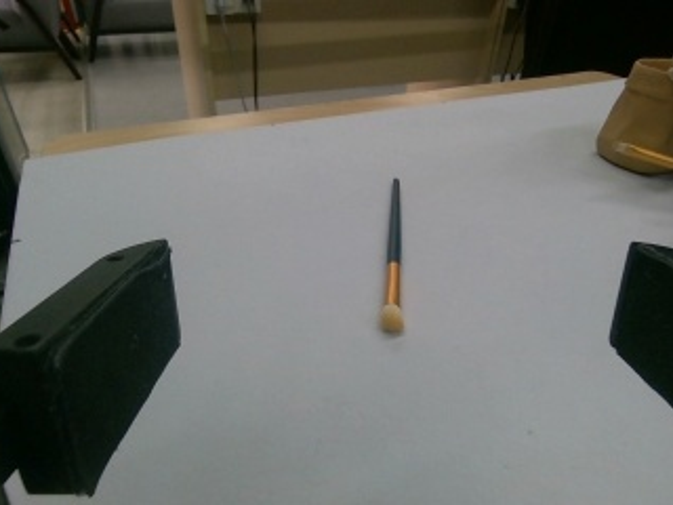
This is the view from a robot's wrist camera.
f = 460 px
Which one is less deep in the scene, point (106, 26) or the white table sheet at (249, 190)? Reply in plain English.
Looks like the white table sheet at (249, 190).
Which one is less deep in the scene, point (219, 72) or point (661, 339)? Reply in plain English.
Looks like point (661, 339).
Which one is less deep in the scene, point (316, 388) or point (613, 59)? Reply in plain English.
Looks like point (316, 388).
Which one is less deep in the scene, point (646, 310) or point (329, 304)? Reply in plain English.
Looks like point (646, 310).
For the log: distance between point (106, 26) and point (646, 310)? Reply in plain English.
roughly 385.9 centimetres
